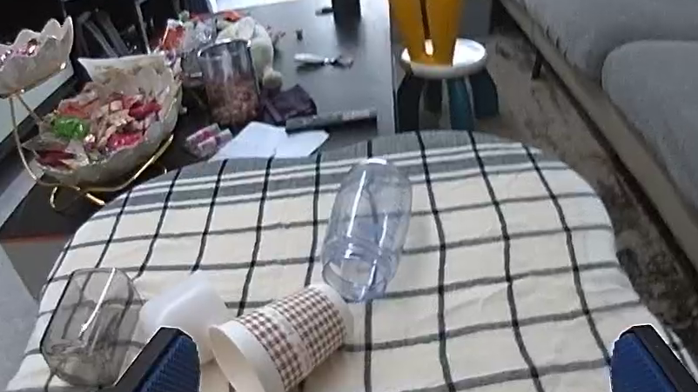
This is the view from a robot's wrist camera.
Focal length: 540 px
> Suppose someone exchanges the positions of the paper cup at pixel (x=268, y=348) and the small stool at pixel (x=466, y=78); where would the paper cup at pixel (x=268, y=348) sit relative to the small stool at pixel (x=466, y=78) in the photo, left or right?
right
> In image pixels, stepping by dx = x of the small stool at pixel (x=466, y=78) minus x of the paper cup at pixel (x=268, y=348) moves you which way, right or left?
right
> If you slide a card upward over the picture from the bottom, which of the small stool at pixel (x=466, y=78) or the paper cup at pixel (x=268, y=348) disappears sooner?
the paper cup
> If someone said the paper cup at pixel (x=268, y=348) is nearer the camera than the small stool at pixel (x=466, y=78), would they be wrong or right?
right
